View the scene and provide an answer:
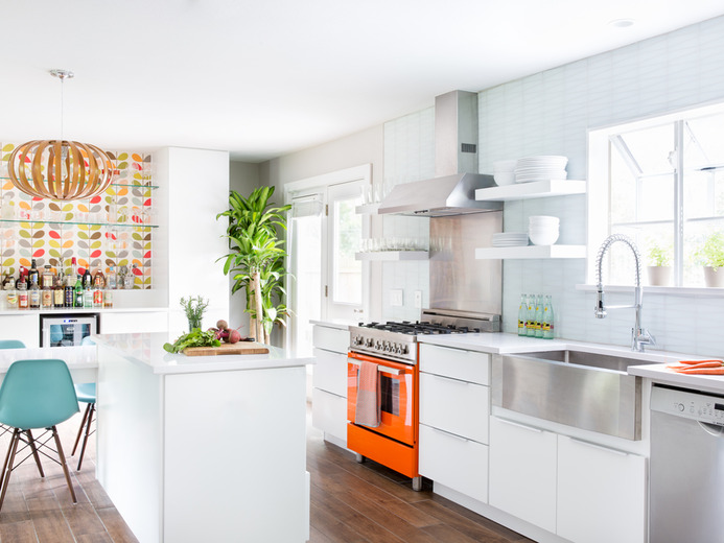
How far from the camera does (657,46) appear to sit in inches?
135

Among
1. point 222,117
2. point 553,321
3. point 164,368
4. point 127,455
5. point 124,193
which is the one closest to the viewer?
point 164,368

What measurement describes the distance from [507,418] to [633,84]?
1.86 meters

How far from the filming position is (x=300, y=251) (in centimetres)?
705

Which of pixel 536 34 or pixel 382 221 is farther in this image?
pixel 382 221

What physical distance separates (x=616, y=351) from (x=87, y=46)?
3.20 meters

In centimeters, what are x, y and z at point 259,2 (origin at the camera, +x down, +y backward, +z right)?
(-123, -307, -47)

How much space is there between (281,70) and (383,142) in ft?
5.21

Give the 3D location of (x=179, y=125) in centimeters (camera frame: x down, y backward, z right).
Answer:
(-123, -566, -155)

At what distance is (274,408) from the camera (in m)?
2.92

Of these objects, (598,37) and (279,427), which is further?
(598,37)

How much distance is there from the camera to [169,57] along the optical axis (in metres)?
3.87

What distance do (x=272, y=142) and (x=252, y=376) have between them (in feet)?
13.0

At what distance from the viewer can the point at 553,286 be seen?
156 inches

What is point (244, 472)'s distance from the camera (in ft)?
9.39

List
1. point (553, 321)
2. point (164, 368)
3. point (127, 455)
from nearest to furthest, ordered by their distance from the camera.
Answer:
point (164, 368) → point (127, 455) → point (553, 321)

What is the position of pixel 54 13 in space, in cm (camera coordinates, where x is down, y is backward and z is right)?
(-124, -319, -147)

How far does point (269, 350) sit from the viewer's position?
3152 mm

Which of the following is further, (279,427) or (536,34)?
(536,34)

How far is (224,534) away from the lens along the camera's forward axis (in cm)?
281

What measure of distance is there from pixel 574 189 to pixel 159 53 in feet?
8.00

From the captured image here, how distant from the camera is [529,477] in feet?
10.6

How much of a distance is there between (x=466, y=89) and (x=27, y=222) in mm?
4454
